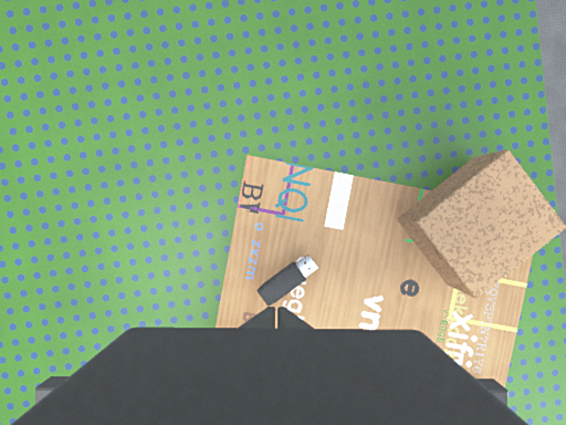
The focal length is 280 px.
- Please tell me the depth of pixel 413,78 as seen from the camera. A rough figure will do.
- Somewhere near 22 centimeters.
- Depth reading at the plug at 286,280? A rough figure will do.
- The camera is 21 centimeters from the plug at 286,280.
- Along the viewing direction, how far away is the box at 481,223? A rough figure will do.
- I'd estimate 18 centimeters.
